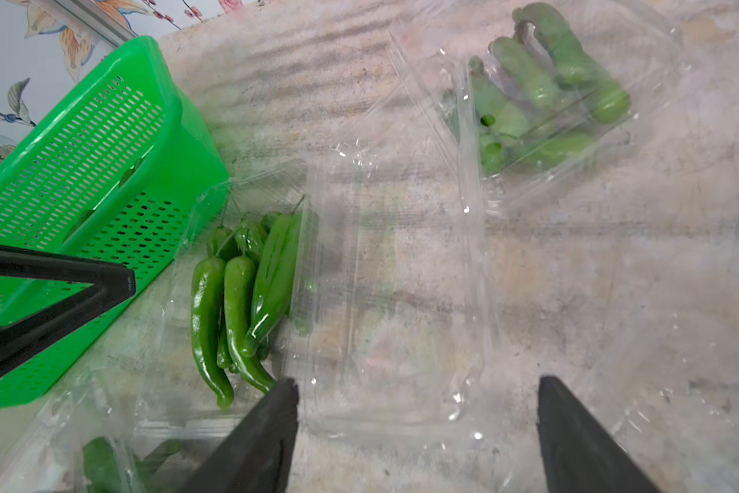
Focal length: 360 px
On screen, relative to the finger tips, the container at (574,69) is higher.
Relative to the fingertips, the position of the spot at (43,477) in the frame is lower.
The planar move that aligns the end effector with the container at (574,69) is 10 cm to the right and 6 cm up.
